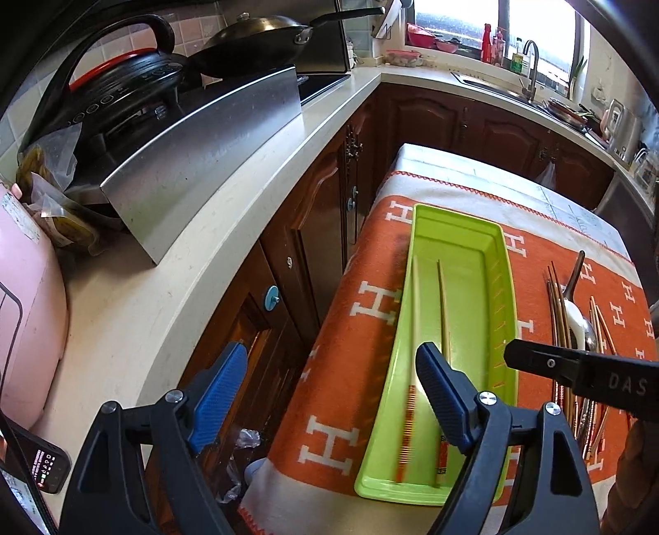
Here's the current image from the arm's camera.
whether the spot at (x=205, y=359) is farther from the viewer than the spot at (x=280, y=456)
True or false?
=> True.
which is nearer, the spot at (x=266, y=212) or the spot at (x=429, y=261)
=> The spot at (x=266, y=212).
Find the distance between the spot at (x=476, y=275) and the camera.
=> 26.9 centimeters.
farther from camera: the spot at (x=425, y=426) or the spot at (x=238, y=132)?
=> The spot at (x=238, y=132).
